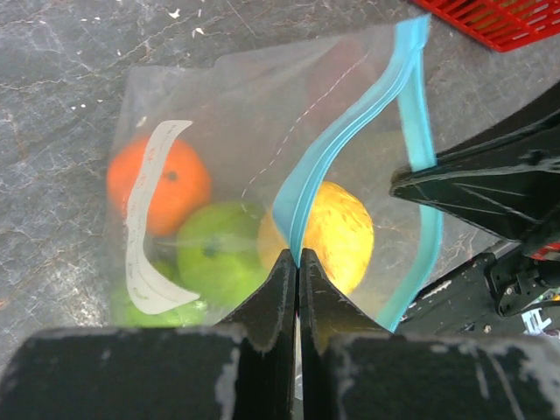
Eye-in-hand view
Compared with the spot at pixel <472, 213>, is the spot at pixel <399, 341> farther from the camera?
no
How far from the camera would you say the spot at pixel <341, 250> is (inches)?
8
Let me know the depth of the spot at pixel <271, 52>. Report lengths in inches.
15
